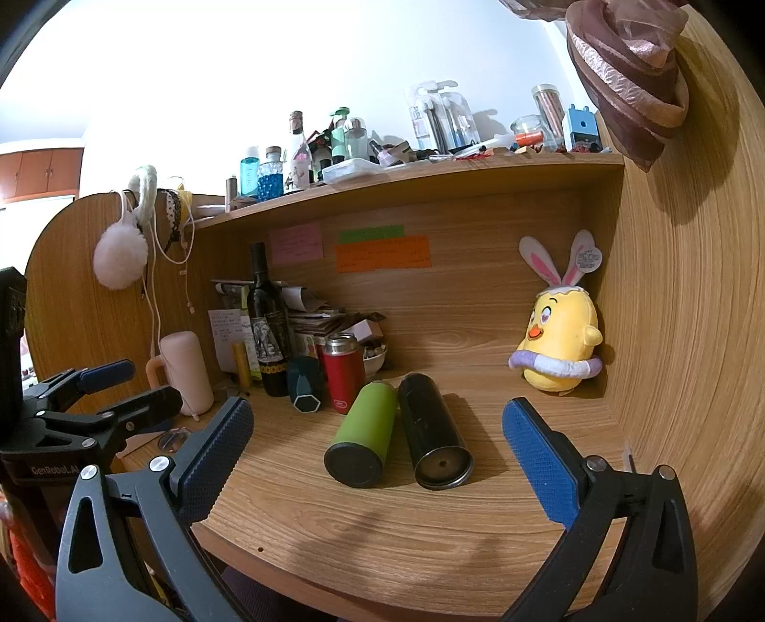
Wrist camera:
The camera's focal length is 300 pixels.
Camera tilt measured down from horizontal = 11°
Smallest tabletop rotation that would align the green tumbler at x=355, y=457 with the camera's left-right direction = 81°
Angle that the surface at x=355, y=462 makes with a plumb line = 2°
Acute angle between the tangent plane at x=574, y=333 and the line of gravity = 24°
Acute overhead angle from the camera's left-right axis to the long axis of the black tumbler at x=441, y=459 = 85°
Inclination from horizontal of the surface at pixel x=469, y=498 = 0°
